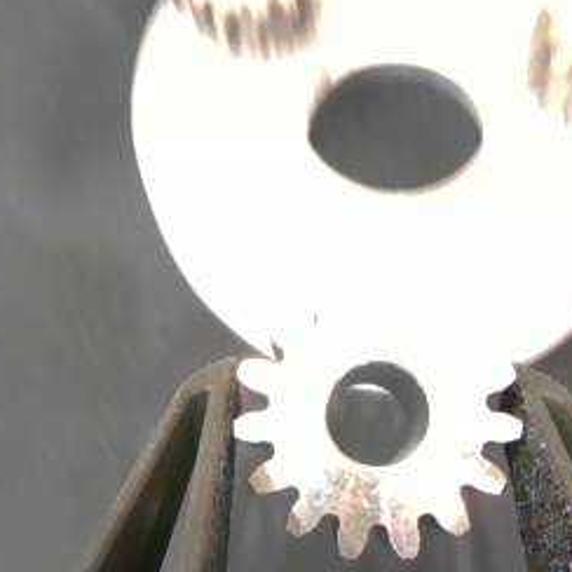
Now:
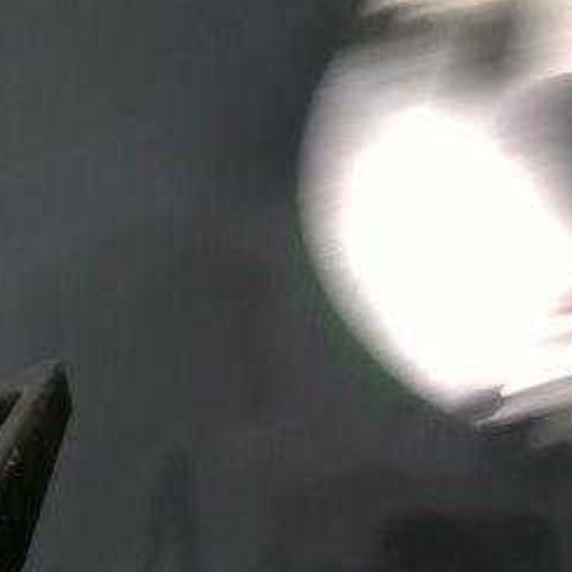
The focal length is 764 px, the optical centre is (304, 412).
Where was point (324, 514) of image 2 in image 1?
hidden
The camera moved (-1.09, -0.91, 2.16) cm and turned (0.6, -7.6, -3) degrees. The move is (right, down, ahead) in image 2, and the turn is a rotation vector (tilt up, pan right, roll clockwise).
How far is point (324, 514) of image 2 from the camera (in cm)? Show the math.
In image 1: hidden, so can't triangulate
Depth by eye ≈ 18.1 cm
